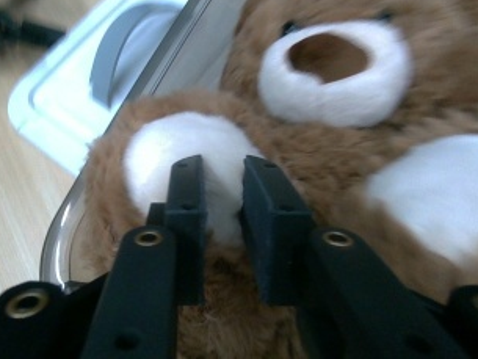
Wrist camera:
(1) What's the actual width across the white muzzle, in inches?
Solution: 2.5 in
